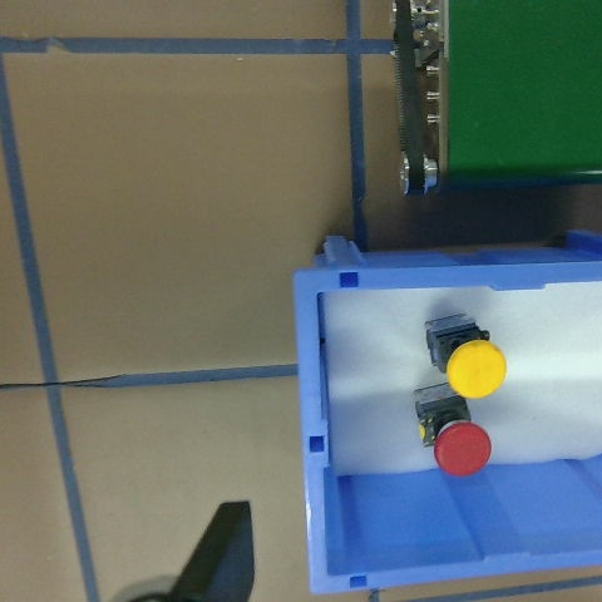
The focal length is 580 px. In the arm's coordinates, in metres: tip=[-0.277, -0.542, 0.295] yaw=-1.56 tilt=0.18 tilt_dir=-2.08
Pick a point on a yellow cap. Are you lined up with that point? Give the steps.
Yellow cap: pixel (475, 366)
Where the gripper would land: (340, 308)
Offset right in the picture ≈ 0.082 m
Offset up in the picture ≈ -0.031 m
Picture right, in the arm's axes = (cos(yaw), sin(yaw)) = (cos(-1.56), sin(-1.56)) = (0.011, -1.000)
Picture up, in the arm's axes = (-sin(yaw), cos(yaw)) = (1.000, 0.011)
Move = offset right × picture right + offset up × picture up = 0.082 × (0.011, -1.000) + (-0.031) × (1.000, 0.011) = (-0.030, -0.082) m
Goal = tip + move = (-0.277, -0.542) + (-0.030, -0.082) = (-0.307, -0.624) m
Distance to move = √((-0.030)² + (-0.082)²) = 0.087 m
Lined up (within 0.02 m)? 0.087 ≥ 0.02, so no
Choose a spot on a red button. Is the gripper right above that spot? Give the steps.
Red button: pixel (462, 444)
Where the gripper would land: (340, 308)
Offset right in the picture ≈ 0.077 m
Offset up in the picture ≈ -0.092 m
Picture right, in the arm's axes = (cos(yaw), sin(yaw)) = (cos(-1.56), sin(-1.56)) = (0.011, -1.000)
Picture up, in the arm's axes = (-sin(yaw), cos(yaw)) = (1.000, 0.011)
Move = offset right × picture right + offset up × picture up = 0.077 × (0.011, -1.000) + (-0.092) × (1.000, 0.011) = (-0.091, -0.078) m
Goal = tip + move = (-0.277, -0.542) + (-0.091, -0.078) = (-0.368, -0.620) m
Distance to move = √((-0.091)² + (-0.078)²) = 0.120 m
Lined up (within 0.02 m)? 0.120 ≥ 0.02, so no
